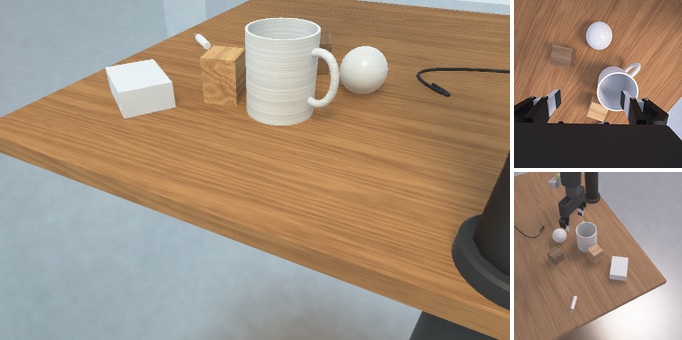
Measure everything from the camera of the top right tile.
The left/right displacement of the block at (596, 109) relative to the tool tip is 7 millimeters right.
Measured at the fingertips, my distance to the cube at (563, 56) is 172 millimeters.
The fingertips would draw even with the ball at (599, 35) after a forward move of 128 millimeters.
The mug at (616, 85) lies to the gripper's right.
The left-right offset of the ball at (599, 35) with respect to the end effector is 13 millimeters right.
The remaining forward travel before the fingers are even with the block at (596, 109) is 124 millimeters.
